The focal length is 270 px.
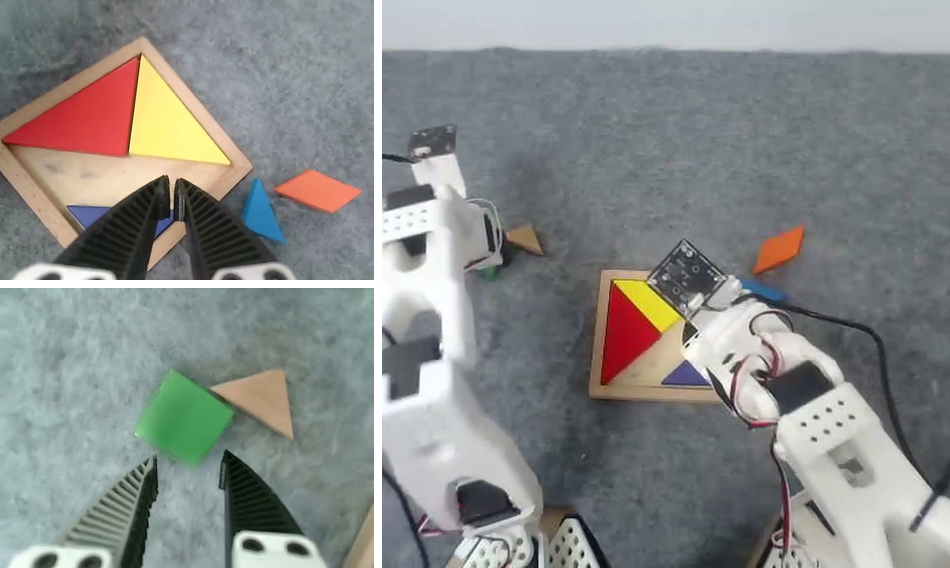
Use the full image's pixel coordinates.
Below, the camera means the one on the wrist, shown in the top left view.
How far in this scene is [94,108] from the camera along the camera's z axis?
0.564 feet

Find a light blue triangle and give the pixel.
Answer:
(260, 211)

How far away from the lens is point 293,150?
0.694 feet

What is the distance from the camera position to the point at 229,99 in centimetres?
20.8

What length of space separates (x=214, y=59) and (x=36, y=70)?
0.125 m

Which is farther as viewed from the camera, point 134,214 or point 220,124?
point 220,124

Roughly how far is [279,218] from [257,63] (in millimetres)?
123

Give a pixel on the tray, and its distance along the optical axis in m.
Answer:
(197, 113), 0.190 m

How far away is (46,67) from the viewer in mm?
179

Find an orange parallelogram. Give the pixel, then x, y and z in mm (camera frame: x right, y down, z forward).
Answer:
(318, 190), at (96, 37, 198)

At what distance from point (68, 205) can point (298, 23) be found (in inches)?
9.31

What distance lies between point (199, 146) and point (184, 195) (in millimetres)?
69

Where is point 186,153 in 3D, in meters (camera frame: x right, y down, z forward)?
(0.000, 0.009, 0.179)

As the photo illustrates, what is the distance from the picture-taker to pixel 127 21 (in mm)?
202

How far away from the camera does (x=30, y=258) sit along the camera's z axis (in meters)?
0.153

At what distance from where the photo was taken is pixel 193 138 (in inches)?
7.19

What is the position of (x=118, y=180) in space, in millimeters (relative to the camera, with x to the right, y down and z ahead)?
(-43, 25, 173)

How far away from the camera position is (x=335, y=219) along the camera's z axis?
0.675ft

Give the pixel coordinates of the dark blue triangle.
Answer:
[98,214]

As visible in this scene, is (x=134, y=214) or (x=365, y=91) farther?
(x=365, y=91)

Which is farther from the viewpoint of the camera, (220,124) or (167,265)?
(220,124)
